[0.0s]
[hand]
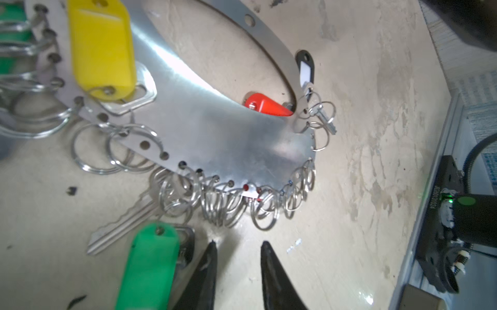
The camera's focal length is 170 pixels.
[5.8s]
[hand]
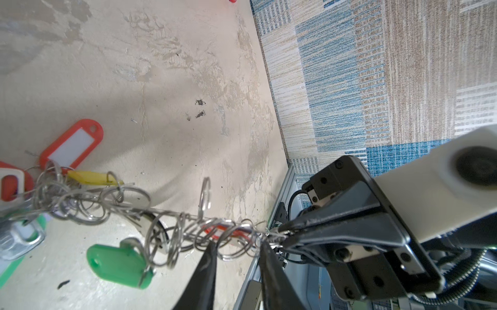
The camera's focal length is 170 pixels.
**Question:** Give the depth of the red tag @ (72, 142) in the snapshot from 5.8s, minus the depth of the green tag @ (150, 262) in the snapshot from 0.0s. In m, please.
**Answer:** 0.059

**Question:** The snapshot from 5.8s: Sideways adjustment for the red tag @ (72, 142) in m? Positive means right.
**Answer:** -0.133

